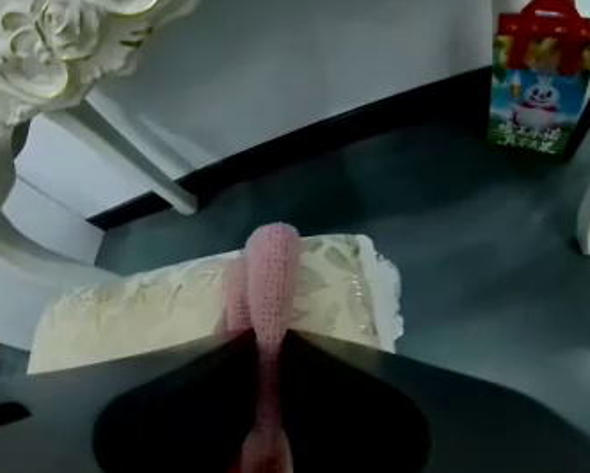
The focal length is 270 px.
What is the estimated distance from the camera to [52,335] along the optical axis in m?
0.190

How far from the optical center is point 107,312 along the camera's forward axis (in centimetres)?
17.0

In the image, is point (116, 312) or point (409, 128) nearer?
point (116, 312)

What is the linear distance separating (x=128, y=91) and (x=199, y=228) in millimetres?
446

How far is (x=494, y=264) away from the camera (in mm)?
441

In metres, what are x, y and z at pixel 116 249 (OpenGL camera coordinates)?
(-0.723, -0.069, -0.966)

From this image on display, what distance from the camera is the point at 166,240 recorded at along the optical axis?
85.6 centimetres

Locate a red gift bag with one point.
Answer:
(534,77)

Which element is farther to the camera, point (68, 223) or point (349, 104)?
point (68, 223)

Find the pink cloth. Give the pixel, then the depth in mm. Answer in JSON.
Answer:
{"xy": [267, 265], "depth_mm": 106}

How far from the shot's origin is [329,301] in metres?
0.119

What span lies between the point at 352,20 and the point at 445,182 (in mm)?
388

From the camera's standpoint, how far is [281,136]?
2.215ft

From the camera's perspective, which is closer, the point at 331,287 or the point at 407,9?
the point at 331,287

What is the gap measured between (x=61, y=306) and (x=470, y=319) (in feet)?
1.895

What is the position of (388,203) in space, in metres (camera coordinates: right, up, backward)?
(0.209, 0.071, -0.584)

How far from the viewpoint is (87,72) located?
0.340 feet

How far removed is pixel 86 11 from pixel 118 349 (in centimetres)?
19.1

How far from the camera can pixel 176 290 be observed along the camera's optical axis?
152 millimetres
